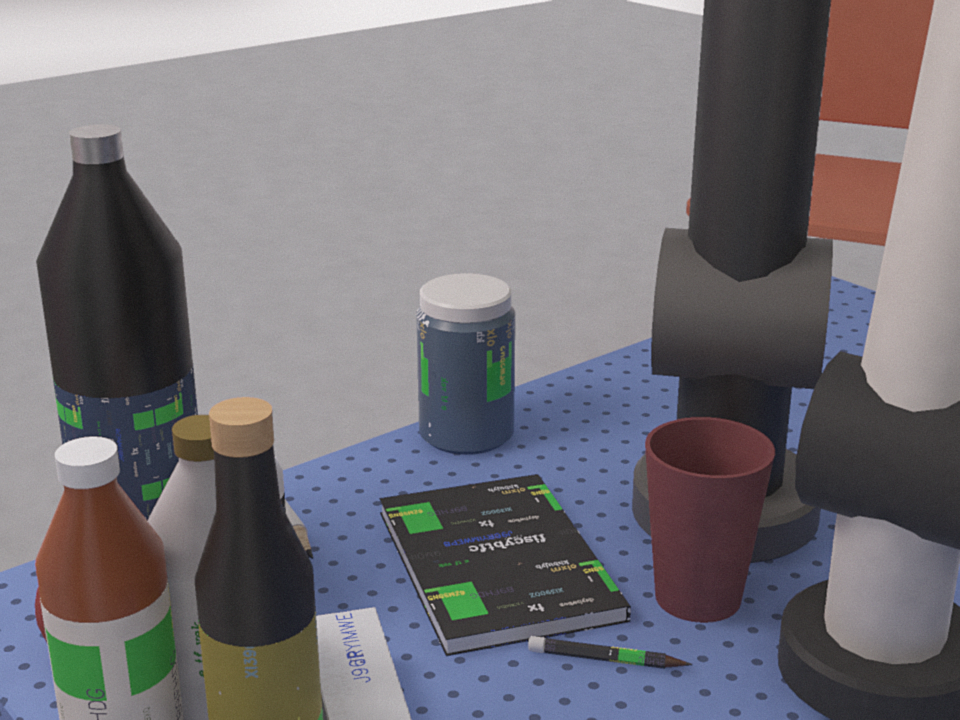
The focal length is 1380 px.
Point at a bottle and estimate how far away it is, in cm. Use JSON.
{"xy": [117, 317], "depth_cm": 82.9}
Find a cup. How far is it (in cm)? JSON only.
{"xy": [704, 512], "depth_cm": 85.4}
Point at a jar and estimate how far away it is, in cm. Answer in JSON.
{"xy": [466, 363], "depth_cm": 106.7}
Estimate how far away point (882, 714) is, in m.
0.788
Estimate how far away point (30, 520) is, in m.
2.345
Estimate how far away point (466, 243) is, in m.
3.599
